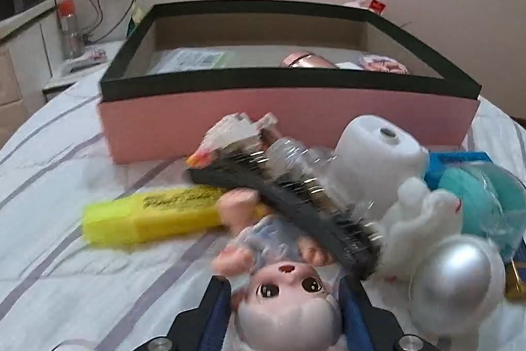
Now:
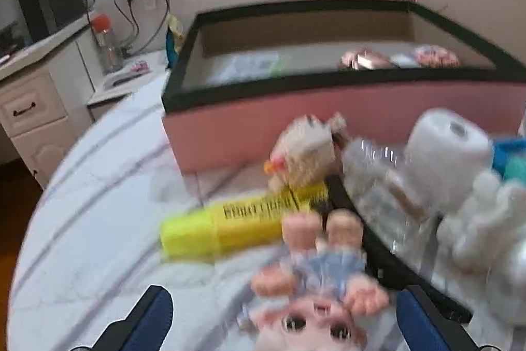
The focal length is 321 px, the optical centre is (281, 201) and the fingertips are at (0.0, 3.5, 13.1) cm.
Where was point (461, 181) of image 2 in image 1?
[387, 186]
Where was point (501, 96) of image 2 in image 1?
[446, 108]
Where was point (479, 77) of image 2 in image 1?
[424, 88]
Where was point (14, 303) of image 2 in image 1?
out of view
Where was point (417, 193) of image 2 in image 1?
[340, 195]
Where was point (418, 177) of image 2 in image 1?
[342, 179]
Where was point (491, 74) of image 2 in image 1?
[437, 86]
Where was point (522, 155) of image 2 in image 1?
[460, 166]
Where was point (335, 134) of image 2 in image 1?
[264, 132]
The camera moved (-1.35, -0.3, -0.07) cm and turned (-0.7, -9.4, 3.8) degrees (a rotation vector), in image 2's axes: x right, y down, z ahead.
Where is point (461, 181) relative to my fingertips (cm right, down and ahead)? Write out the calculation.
Match in image 1: (387, 186)
Lens distortion: too large to triangulate
Depth by eye ≈ 13.6 cm
Right of the camera ≈ 8.6 cm
Down from the camera ≈ -1.0 cm
From the fingertips = (right, down, depth) − fingertips = (8.6, -1.0, 13.6) − (0.0, 3.5, 13.1) = (8.6, -4.5, 0.5) cm
If I closed now, would that point be between the fingertips? no
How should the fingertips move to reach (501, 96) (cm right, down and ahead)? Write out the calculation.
Match in image 1: (446, 108)
Lens distortion: too large to triangulate
Depth by eye ≈ 19.0 cm
Right of the camera ≈ 16.7 cm
Down from the camera ≈ -8.0 cm
From the fingertips = (right, down, depth) − fingertips = (16.7, -8.0, 19.0) − (0.0, 3.5, 13.1) = (16.7, -11.5, 5.9) cm
If I closed now, would that point be between the fingertips? no
